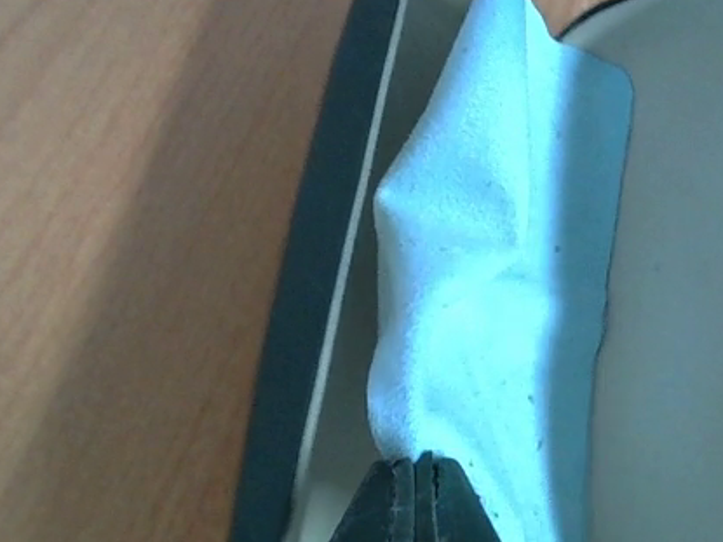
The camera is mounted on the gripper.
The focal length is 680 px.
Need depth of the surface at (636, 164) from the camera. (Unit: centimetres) 14.9
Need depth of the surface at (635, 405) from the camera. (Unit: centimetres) 13.1
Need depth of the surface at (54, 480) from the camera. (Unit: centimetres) 13.4
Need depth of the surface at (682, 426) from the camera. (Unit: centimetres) 12.1
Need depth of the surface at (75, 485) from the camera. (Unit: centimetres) 13.4
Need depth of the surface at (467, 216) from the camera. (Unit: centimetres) 11.6
